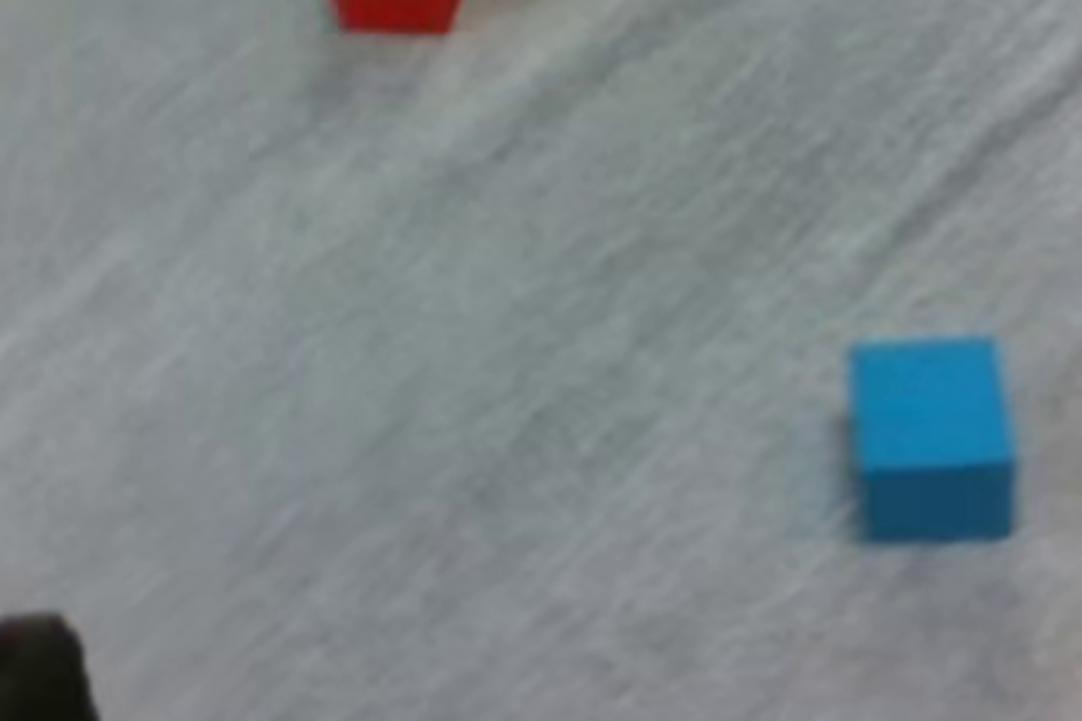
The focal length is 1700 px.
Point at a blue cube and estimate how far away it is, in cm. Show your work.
Pixel: (926, 403)
Edge pixels: (927, 341), (940, 539)
Apparent span = sqrt((940 - 927)**2 + (539 - 341)**2) = 198 px
Actual span ~ 4.9 cm
Distance = focal length * actual span / apparent span = 1700 * 4.9 / 198 = 42.1 cm
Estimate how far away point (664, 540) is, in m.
0.444
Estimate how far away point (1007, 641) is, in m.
0.409
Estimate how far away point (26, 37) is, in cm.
61.7
